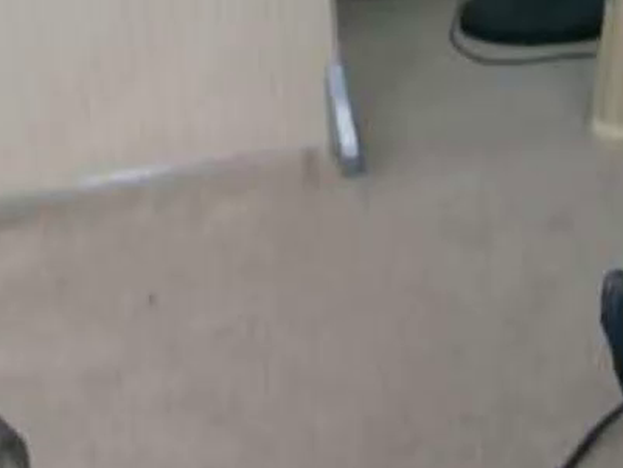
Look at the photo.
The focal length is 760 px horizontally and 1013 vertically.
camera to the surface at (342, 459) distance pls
Somewhere near 0.734 metres.
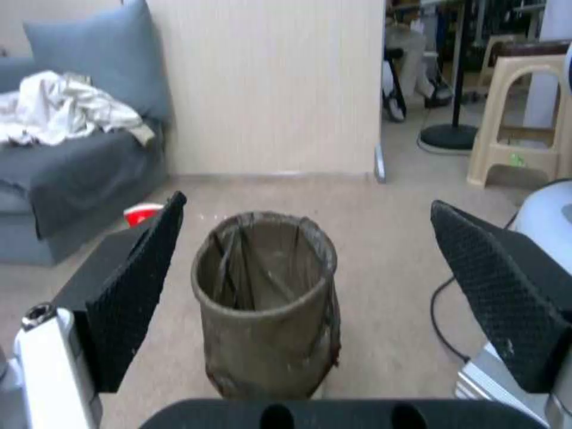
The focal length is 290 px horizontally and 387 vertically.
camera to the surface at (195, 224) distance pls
Somewhere near 1.218 metres.
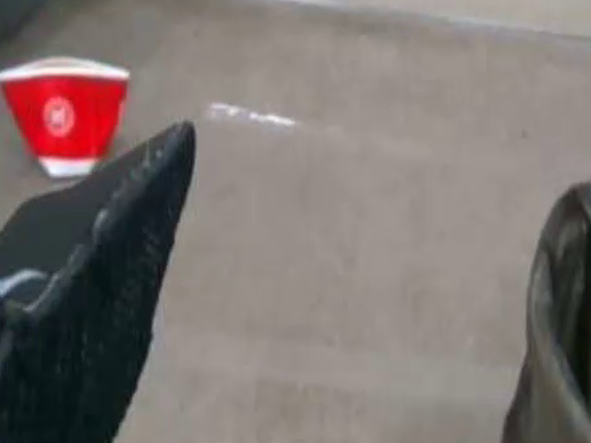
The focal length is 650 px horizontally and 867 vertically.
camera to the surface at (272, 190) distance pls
Somewhere near 0.895 metres.
